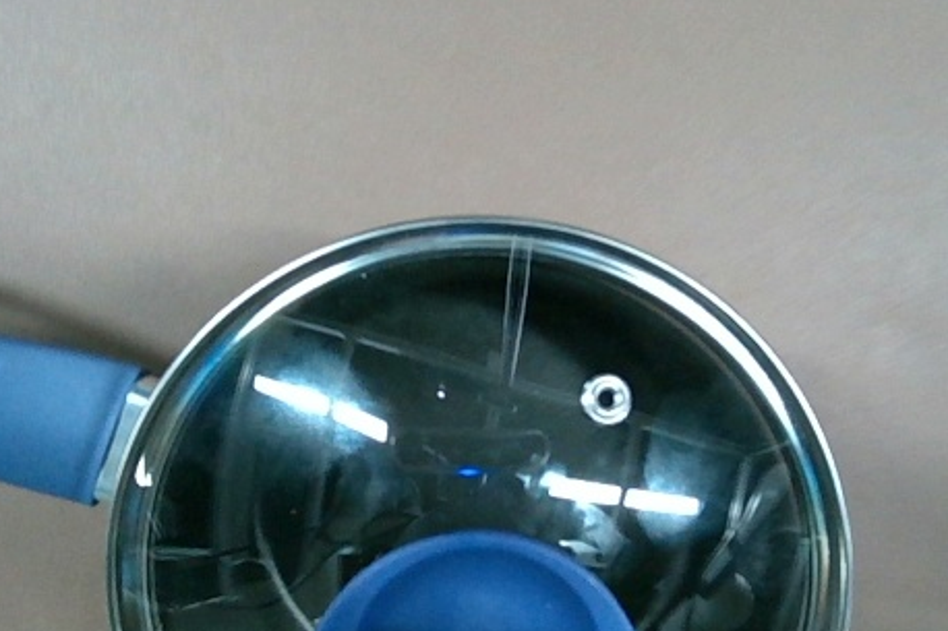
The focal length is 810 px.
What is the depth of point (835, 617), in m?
0.182
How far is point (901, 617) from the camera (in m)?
0.295
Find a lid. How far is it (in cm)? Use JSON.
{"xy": [458, 375], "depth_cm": 18.5}
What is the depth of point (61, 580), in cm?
27.9
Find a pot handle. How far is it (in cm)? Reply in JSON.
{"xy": [19, 412], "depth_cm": 18.8}
